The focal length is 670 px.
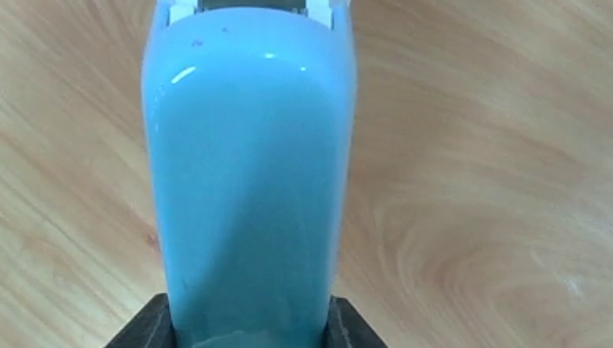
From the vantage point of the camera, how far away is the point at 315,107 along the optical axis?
86 millimetres

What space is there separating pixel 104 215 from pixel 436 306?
0.102m

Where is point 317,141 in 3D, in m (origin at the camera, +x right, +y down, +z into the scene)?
(0.001, -0.004, 0.090)

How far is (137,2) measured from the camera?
18.8cm

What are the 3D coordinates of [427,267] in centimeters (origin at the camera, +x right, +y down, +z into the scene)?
(3.2, 2.5, 18.4)

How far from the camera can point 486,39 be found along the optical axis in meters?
0.171

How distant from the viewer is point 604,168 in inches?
6.72

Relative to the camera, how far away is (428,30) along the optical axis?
17.4cm

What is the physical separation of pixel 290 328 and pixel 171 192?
0.036 m

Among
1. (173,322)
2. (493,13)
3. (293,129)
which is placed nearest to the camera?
(293,129)

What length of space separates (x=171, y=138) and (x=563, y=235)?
122mm

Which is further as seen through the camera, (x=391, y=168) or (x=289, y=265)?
(x=391, y=168)

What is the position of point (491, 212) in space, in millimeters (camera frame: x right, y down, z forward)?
(47, 10, 178)

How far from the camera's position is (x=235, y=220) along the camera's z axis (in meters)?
0.099

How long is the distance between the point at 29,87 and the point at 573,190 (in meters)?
0.156

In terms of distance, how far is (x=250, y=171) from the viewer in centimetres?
9.2

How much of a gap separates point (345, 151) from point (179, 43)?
0.027 metres

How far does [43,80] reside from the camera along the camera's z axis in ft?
0.652

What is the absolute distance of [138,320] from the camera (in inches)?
4.73

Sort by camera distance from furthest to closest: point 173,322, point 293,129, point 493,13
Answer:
1. point 493,13
2. point 173,322
3. point 293,129

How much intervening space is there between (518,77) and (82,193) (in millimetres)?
128

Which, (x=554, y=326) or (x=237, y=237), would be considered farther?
(x=554, y=326)

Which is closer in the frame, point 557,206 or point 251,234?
point 251,234
